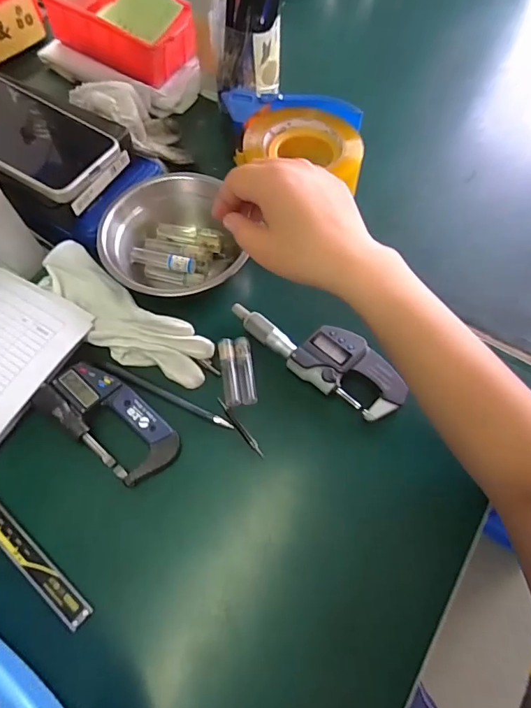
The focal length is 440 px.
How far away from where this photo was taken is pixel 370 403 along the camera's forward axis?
342 mm

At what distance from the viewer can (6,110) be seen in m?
0.784

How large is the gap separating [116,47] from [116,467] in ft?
1.492

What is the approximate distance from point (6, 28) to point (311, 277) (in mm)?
510

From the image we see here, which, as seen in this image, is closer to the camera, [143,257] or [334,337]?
[334,337]

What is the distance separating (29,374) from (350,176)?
330 mm

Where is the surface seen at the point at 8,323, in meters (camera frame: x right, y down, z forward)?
(-0.209, -0.024, 0.378)

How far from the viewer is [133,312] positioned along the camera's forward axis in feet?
1.194

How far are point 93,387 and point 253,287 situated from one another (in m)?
0.179

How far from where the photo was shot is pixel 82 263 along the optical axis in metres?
0.397

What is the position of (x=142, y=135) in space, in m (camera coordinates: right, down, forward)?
(-0.123, -0.221, 0.464)

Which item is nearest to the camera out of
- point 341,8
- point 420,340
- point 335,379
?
point 420,340

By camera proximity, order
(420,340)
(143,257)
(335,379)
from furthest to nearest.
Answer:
(143,257) > (335,379) > (420,340)

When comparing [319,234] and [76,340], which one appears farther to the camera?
[76,340]

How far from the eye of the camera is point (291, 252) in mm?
286

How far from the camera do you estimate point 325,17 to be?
2.379ft

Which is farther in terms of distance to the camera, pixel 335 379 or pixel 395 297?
pixel 335 379

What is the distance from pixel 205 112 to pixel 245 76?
79mm

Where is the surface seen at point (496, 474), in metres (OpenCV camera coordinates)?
(0.145, 0.076, 0.261)

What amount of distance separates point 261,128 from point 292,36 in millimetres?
429

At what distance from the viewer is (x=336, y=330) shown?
0.363 m

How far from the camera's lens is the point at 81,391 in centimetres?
35.3
